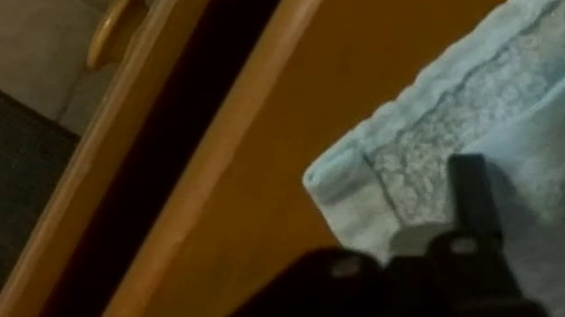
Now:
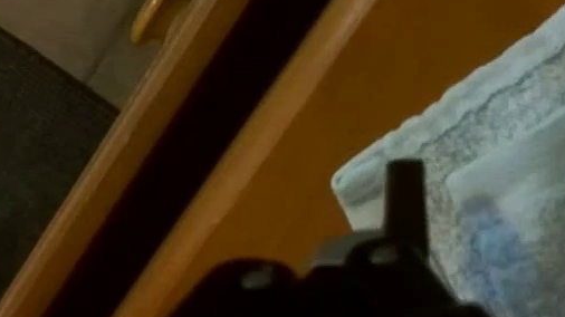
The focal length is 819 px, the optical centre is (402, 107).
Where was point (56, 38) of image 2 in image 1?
[23, 79]
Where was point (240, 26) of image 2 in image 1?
[198, 36]
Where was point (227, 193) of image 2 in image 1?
[190, 208]
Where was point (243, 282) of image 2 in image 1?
on the gripper
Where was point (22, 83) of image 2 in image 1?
out of view
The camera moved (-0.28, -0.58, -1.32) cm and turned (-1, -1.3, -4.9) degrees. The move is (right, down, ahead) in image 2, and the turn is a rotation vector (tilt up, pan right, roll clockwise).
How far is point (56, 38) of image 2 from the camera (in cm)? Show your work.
In image 1: (23, 79)
Lens distortion: small
With the camera's turn undone = (23, 79) rotated by (1, 1.3, 4.9) degrees = (49, 34)
Shift in x = 49 − 56 = -7 px, too small to triangulate
Depth by eye ≈ 111.2 cm
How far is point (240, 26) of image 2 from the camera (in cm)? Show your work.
In image 1: (198, 36)
Lens distortion: small
With the camera's turn undone = (198, 36) rotated by (1, 1.3, 4.9) degrees = (225, 6)
Shift in y = 6 − 26 = -20 px
Pixels from centre = 6 − 107 = -101 px
Depth = (focal length × move down − pixels from centre × move ahead) / shift = (819 × (-0.58) − (-101) × (-1.32)) / (-20) = (-475.02 − 133.32) / (-20) = -608.34 / (-20) = 30.4 cm
